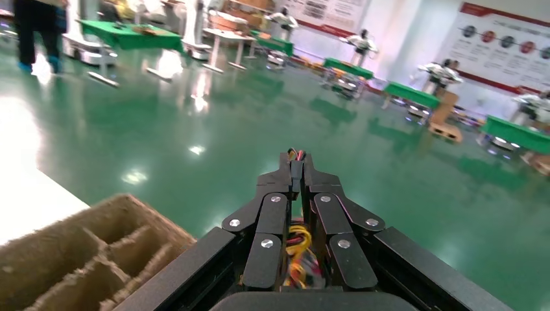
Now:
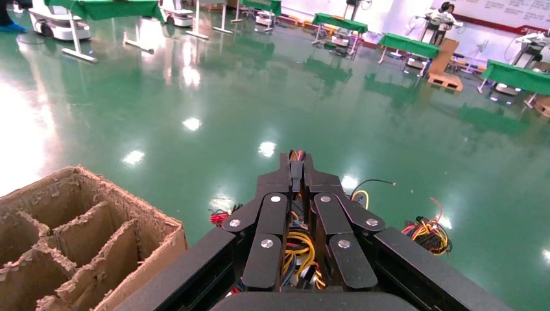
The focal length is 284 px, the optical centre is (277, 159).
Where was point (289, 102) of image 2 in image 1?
[295, 139]
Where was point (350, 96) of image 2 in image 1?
[354, 138]
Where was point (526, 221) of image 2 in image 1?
[522, 277]
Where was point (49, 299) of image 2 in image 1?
[109, 302]
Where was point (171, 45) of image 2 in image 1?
[187, 75]
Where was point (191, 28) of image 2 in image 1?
[207, 61]
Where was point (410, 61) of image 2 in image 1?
[412, 109]
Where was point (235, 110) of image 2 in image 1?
[243, 143]
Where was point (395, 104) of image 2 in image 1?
[396, 149]
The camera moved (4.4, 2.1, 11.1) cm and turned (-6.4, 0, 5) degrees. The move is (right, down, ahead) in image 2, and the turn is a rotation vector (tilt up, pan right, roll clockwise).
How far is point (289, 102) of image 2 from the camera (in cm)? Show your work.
Same point in image 1: (295, 139)
Lens distortion: small
Without the rotation = (295, 139) rotated by (6.4, 0, -5) degrees = (292, 105)
Parallax in x = 292 - 289 = 3 px, too small to triangulate
Depth ≈ 362.0 cm
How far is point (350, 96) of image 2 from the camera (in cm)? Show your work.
Same point in image 1: (354, 138)
Lens distortion: small
Without the rotation = (354, 138) rotated by (6.4, 0, -5) degrees = (352, 99)
Parallax in y = 99 - 96 = 3 px, too small to triangulate
Depth ≈ 421.1 cm
